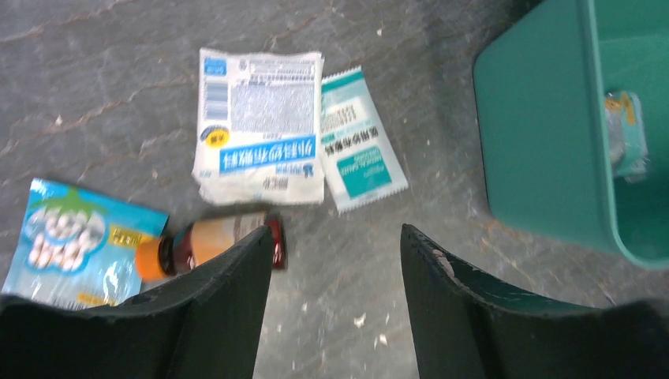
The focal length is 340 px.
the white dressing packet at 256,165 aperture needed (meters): 0.088
